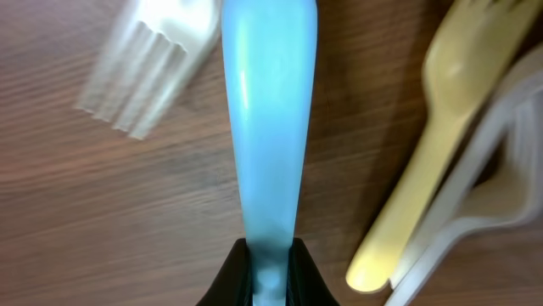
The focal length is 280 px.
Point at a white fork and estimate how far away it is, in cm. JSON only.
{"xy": [165, 35], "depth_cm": 9.4}
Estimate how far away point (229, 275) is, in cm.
6.7
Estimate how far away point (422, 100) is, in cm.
10.2
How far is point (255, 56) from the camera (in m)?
0.065
